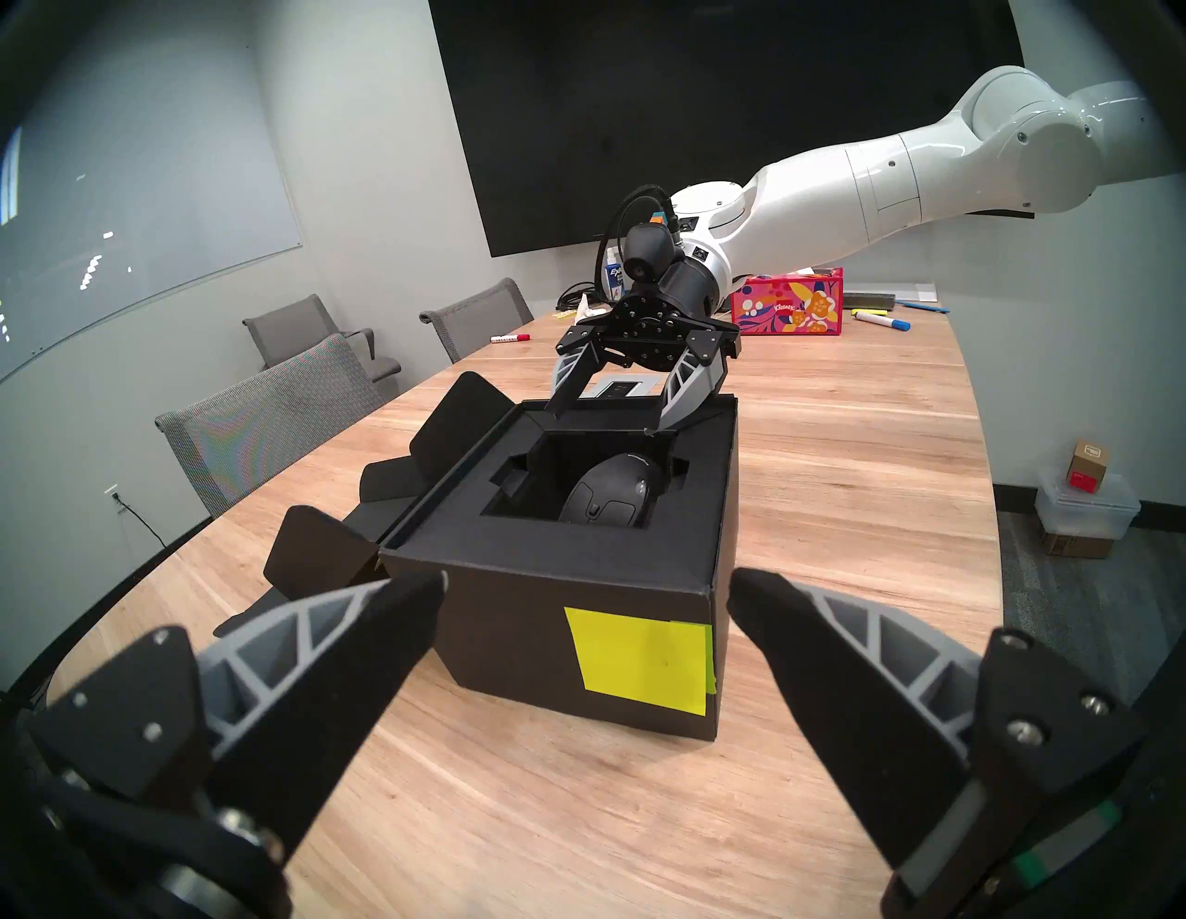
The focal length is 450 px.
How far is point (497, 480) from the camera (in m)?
0.362
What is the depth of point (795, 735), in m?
0.277
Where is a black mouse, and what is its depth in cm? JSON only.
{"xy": [609, 493], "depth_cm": 33.7}
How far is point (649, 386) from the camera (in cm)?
82.3
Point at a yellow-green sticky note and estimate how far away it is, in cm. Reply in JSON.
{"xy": [645, 660], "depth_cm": 24.4}
